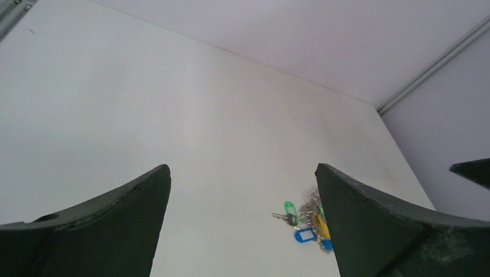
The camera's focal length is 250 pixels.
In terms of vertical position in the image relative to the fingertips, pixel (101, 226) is further down.
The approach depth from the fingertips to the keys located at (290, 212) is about 12 centimetres.
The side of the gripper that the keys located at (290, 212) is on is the right.
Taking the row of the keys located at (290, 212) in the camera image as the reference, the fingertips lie above it.
